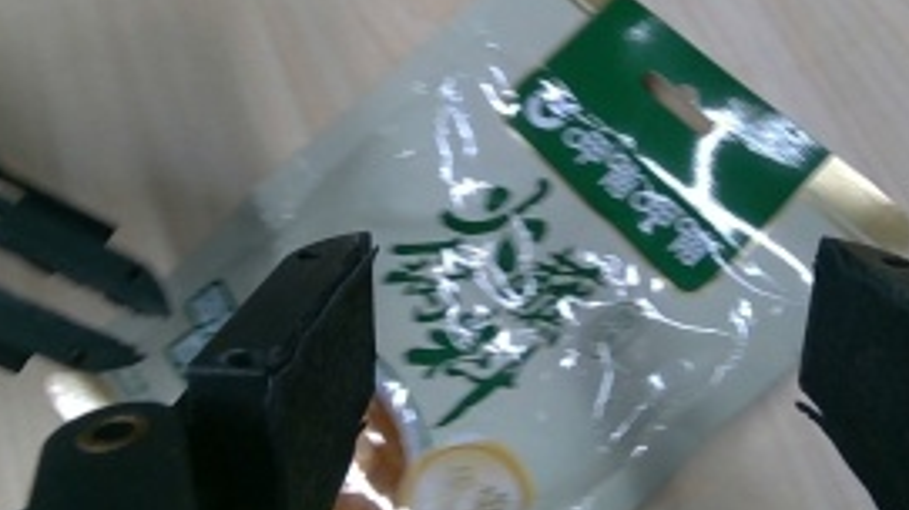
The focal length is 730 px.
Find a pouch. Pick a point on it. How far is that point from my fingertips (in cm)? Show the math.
Where the fingertips would meet: at (576, 270), depth ~ 11.2 cm
Pouch: at (548, 313), depth ~ 17.8 cm
Forward = object depth - fingertip depth = 17.8 - 11.2 = 6.6 cm
Right of the fingertips ~ -0.2 cm
Down from the fingertips ~ 1.4 cm
Straight-line distance = sqrt(forward**2 + right**2 + down**2) = sqrt(6.6**2 + (-0.2)**2 + 1.4**2) = 6.7 cm
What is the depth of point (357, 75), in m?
0.216
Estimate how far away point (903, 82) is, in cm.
19.4
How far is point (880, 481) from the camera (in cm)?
8.1
